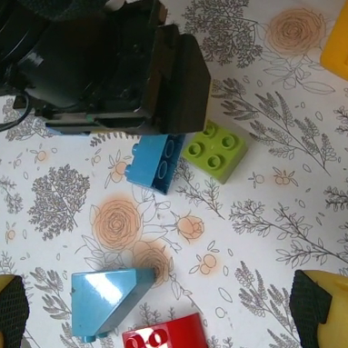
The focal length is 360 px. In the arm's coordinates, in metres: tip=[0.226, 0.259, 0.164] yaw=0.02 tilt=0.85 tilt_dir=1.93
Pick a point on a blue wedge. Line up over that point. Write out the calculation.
Blue wedge: at (107, 299)
Going straight down, the gripper lands at: (241, 283)
Offset right in the picture: about -0.079 m
Offset up in the picture: about -0.008 m
Picture right, in the arm's axes = (cos(yaw), sin(yaw)) = (cos(0.02), sin(0.02)) = (1.000, 0.020)
Picture up, in the arm's axes = (-sin(yaw), cos(yaw)) = (-0.020, 1.000)
Move = offset right * picture right + offset up * picture up = -0.079 * (1.000, 0.020) + (-0.008) * (-0.020, 1.000) = (-0.079, -0.010) m
Goal = tip + move = (0.226, 0.259) + (-0.079, -0.010) = (0.147, 0.249) m
Distance to move = sqrt((-0.079)^2 + (-0.010)^2) = 0.080 m
Lined up to begin with (within 0.02 m)? 0.080 >= 0.02, so no
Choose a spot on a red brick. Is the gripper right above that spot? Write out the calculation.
Red brick: at (165, 346)
Going straight down, the gripper lands at: (241, 283)
Offset right in the picture: about -0.046 m
Offset up in the picture: about -0.036 m
Picture right, in the arm's axes = (cos(yaw), sin(yaw)) = (cos(0.02), sin(0.02)) = (1.000, 0.020)
Picture up, in the arm's axes = (-sin(yaw), cos(yaw)) = (-0.020, 1.000)
Move = offset right * picture right + offset up * picture up = -0.046 * (1.000, 0.020) + (-0.036) * (-0.020, 1.000) = (-0.045, -0.037) m
Goal = tip + move = (0.226, 0.259) + (-0.045, -0.037) = (0.181, 0.222) m
Distance to move = sqrt((-0.045)^2 + (-0.037)^2) = 0.058 m
Lined up (within 0.02 m)? 0.058 >= 0.02, so no
